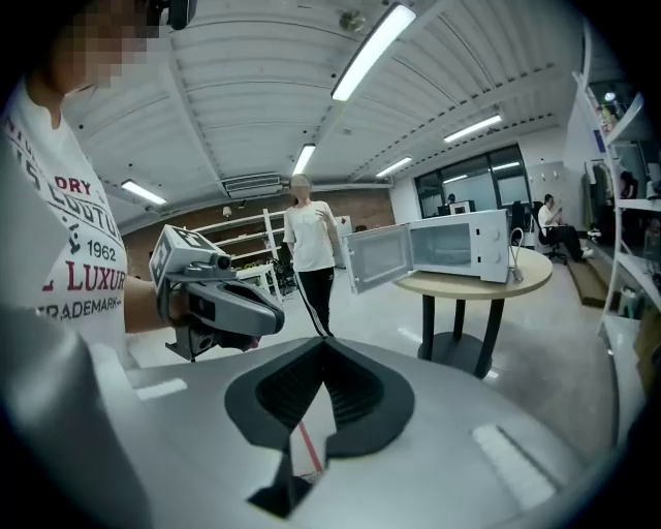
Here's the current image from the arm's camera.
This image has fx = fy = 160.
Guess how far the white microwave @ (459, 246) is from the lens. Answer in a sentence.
The white microwave @ (459, 246) has a depth from the camera of 0.56 m.
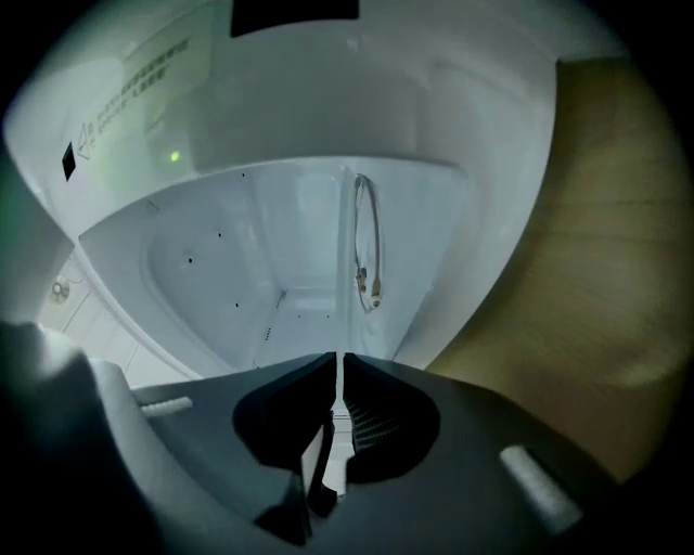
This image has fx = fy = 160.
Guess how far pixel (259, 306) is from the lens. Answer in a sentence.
Pixel (259, 306) has a depth from the camera of 0.29 m.
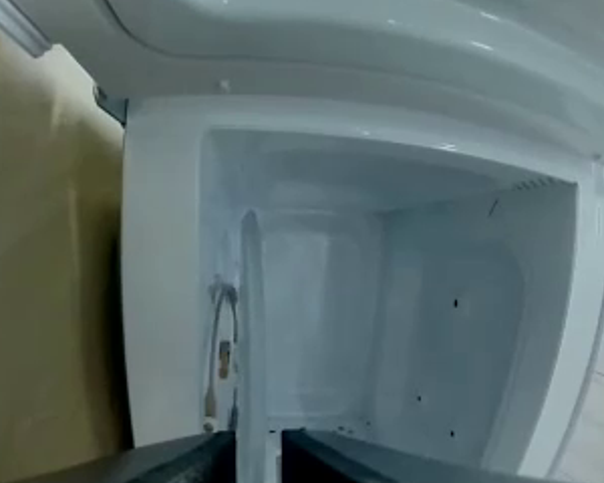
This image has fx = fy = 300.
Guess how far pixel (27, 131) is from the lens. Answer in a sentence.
Pixel (27, 131) has a depth from the camera of 0.08 m.
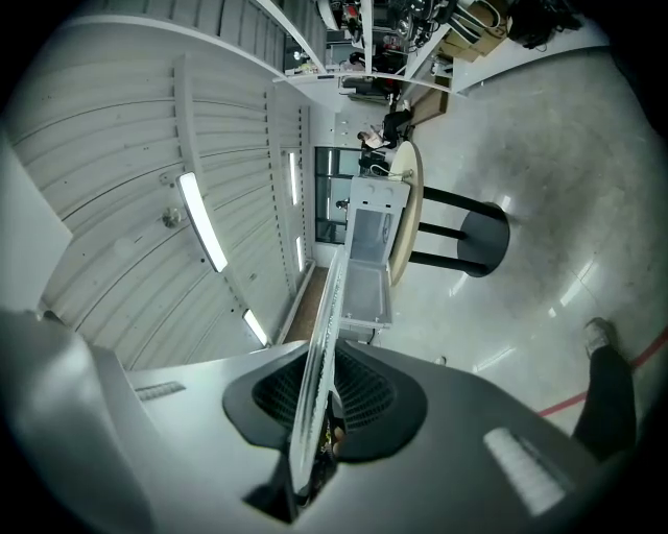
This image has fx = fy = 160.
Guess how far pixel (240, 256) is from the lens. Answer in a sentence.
Pixel (240, 256) has a depth from the camera of 2.80 m.
